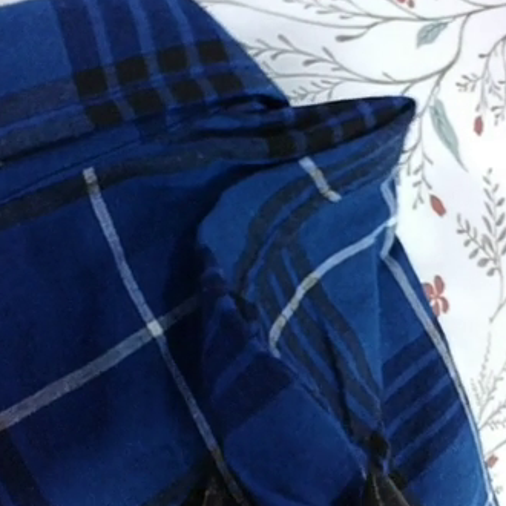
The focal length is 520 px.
Would tapping the plaid at (111,282) from the right move it closer to the middle of the image? Answer: No
Which side of the plaid at (111,282) is its near side to the gripper, right or left, as the camera sees it? Answer: Right
